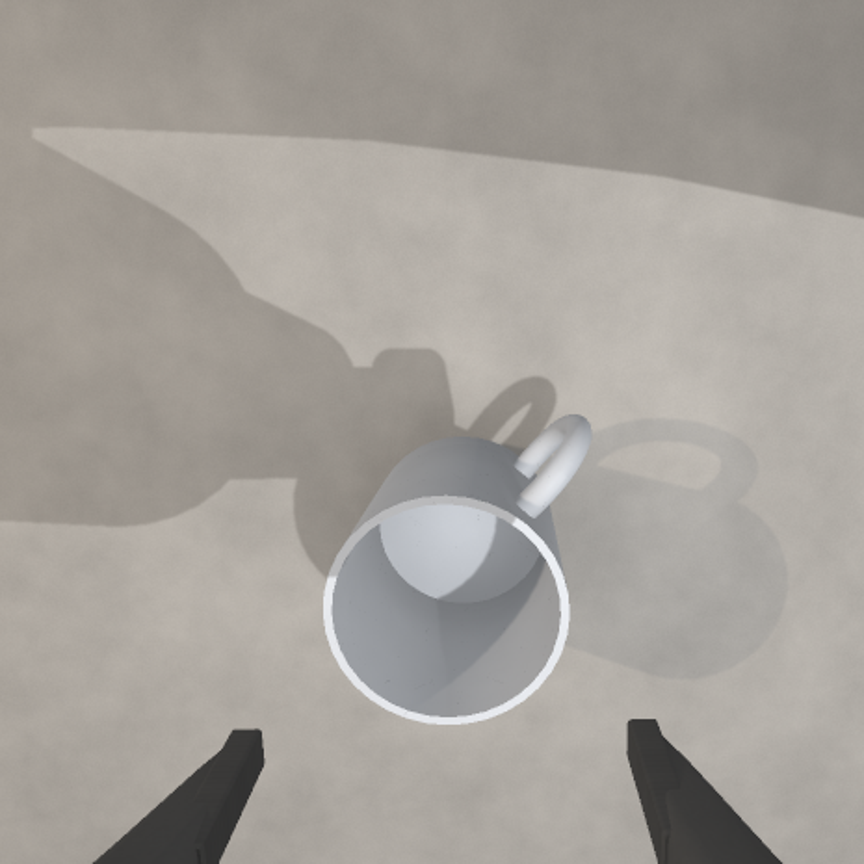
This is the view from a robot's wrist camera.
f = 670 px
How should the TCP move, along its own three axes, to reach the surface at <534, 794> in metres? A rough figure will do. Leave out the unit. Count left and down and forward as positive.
(-0.03, 0.17, 0.18)

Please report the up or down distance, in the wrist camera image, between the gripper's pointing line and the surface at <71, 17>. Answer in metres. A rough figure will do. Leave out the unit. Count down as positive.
-0.19

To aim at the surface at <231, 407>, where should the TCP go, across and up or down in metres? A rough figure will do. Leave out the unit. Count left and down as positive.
(0.11, -0.03)

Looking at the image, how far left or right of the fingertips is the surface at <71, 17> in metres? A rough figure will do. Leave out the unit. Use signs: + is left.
0.16

